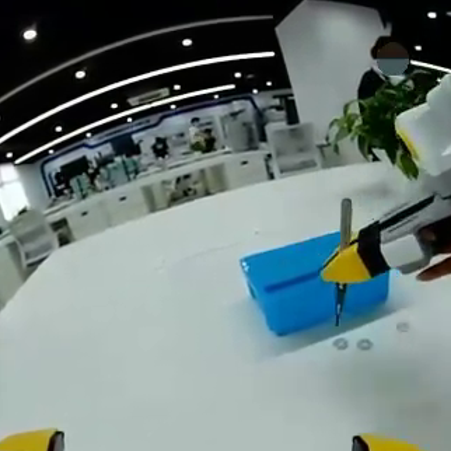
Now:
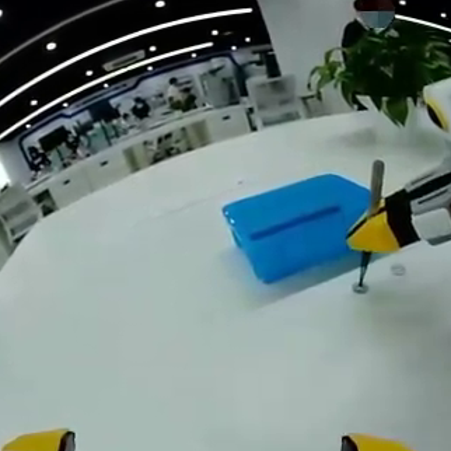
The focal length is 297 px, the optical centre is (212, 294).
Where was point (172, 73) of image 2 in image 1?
[195, 113]
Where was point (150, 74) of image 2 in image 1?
[173, 113]
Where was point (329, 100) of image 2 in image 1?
[346, 152]
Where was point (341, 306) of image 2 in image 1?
[350, 360]
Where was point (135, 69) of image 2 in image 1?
[158, 106]
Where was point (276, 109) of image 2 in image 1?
[294, 157]
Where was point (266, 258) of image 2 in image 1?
[280, 311]
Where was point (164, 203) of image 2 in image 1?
[182, 248]
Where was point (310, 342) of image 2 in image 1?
[316, 393]
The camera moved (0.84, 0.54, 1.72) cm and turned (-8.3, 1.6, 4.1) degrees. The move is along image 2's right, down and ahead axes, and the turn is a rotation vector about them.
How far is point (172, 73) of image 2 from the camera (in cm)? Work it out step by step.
Same point in image 1: (195, 113)
Lens distortion: too large to triangulate
Estimated depth: about 413.5 cm
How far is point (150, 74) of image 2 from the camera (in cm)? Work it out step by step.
Same point in image 1: (173, 113)
Lens distortion: too large to triangulate
Estimated depth: about 410.9 cm
